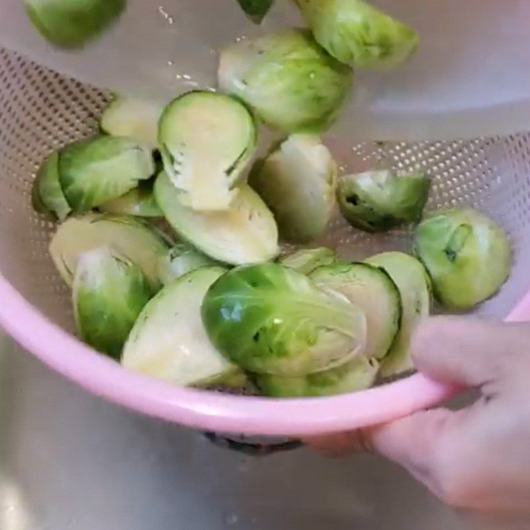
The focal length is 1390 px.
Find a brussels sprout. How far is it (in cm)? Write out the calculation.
Pixel: (281, 321)
Endpoints: (203, 304), (365, 341)
Size in pixels = sqrt((365 - 203)^2 + (341 - 304)^2) = 166 px
True size ≈ 4.6 cm
Distance from the camera = focal length * true size / size in pixels = 1390 * 4.6 / 166 = 38.5 cm
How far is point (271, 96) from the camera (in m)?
0.436
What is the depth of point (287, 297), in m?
0.388
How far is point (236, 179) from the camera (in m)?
0.420
